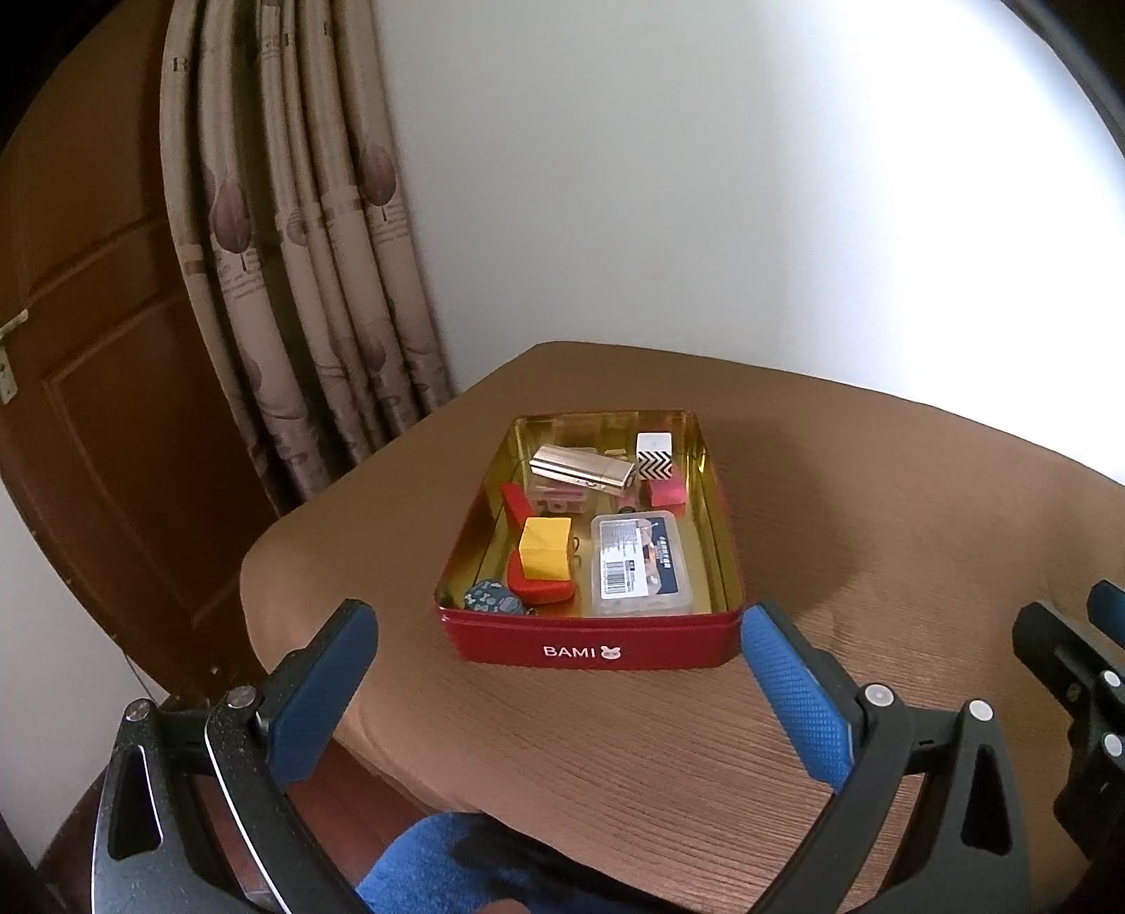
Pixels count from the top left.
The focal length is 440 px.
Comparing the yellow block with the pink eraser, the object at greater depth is the pink eraser.
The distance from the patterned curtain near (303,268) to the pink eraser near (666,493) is 29 in.
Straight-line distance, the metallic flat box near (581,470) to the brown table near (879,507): 12 in.
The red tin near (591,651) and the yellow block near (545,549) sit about 3 in from each other.
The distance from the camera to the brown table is 14 in.
